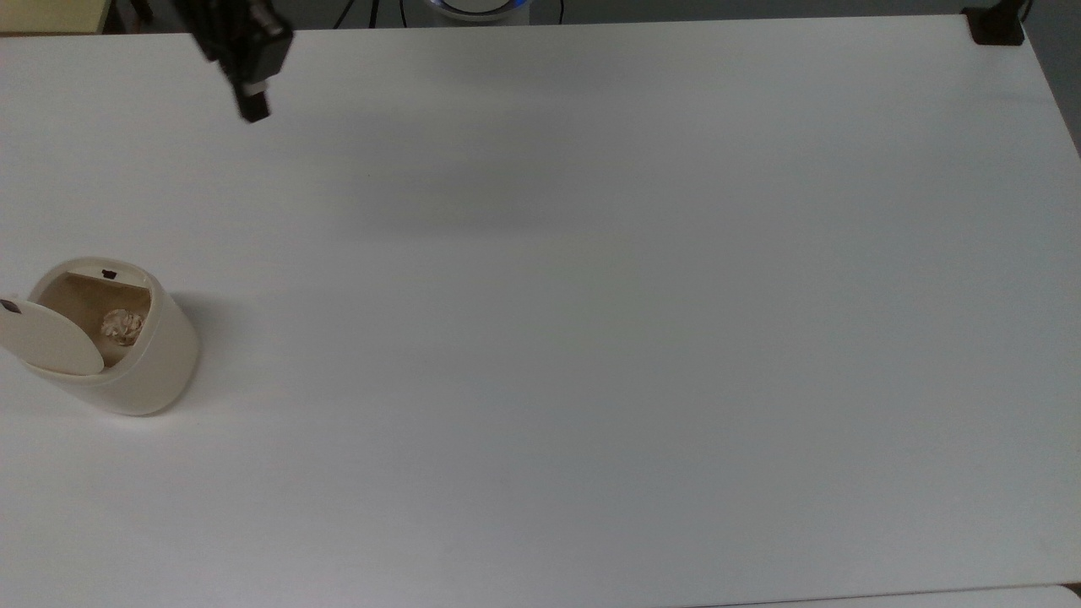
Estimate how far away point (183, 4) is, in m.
0.573
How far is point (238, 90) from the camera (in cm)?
58.8
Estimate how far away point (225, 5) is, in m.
0.532
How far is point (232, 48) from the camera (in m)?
0.557
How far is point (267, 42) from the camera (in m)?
0.527
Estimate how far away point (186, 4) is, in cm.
57.3
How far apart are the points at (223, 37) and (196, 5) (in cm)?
2.9
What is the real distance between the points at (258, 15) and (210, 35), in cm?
5.9
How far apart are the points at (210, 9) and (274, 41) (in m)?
0.052
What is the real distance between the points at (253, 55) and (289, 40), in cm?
2.7
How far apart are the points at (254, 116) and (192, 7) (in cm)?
8.9
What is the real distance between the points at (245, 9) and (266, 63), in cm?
4.0
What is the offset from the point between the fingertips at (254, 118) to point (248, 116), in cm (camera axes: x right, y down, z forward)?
0.0, 0.2, -1.2
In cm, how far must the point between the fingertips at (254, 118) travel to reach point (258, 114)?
1.7
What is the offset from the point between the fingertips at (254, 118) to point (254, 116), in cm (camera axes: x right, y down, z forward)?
0.6, 0.3, -1.6
